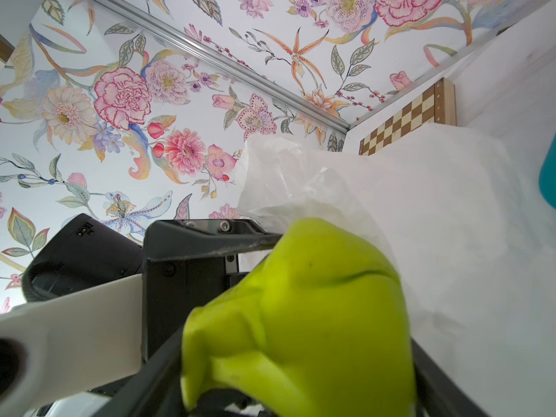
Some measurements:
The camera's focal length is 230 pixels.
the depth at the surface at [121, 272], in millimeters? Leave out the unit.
188
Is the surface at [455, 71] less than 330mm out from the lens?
No
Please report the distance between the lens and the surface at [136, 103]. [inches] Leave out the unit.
26.9
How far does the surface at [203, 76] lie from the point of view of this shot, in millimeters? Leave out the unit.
740
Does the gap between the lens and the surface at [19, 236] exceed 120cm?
No
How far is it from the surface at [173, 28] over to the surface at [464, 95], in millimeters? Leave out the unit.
781
